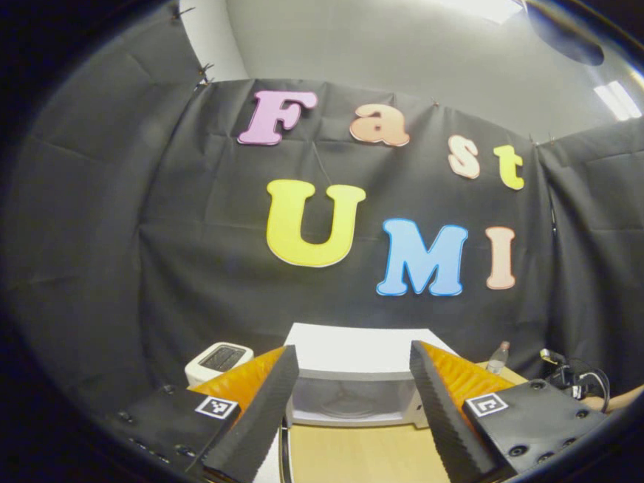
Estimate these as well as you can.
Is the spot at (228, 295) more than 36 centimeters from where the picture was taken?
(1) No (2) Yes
2
